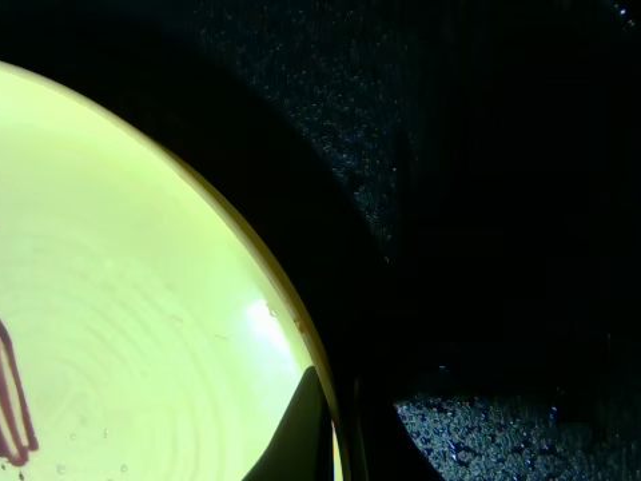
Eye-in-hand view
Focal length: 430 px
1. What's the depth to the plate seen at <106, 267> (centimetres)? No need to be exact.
11 cm
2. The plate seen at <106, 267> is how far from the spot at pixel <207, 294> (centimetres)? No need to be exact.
3 cm
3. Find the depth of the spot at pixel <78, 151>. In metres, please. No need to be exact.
0.10 m
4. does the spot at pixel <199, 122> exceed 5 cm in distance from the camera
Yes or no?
yes
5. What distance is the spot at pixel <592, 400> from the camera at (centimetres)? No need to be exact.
8 cm
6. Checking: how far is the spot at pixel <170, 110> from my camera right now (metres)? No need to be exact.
0.09 m
